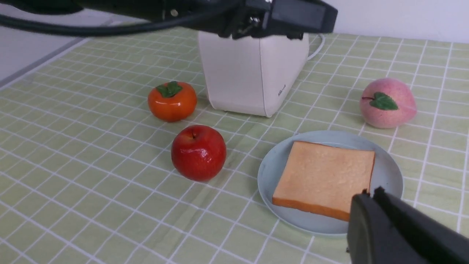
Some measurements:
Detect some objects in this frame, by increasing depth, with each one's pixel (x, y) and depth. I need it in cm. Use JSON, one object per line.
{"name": "bread slice", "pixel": [316, 178], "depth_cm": 42.7}
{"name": "light blue plate", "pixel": [387, 174], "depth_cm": 44.5}
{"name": "red apple", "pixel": [198, 152], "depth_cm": 45.5}
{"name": "pink peach", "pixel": [385, 102], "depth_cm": 48.2}
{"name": "orange persimmon", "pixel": [173, 101], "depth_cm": 59.4}

